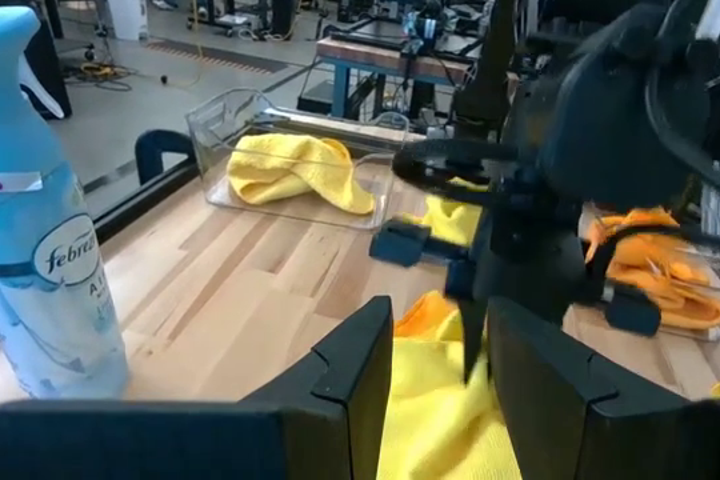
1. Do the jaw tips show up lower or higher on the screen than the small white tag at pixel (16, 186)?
Lower.
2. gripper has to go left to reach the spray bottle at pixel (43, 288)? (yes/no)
Yes.
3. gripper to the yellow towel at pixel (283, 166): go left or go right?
Left.
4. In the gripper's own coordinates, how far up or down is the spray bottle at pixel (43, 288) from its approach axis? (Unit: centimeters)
Down by 4.5 cm.
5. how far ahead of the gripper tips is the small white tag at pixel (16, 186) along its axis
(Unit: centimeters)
10.2 cm.
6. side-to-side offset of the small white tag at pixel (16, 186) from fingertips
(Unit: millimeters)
Left by 194 mm.
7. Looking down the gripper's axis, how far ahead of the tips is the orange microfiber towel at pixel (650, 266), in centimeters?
34.3 cm.
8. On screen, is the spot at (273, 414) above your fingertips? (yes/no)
No.
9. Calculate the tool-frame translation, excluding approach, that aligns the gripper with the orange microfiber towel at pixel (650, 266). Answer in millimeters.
Right by 259 mm; down by 129 mm.
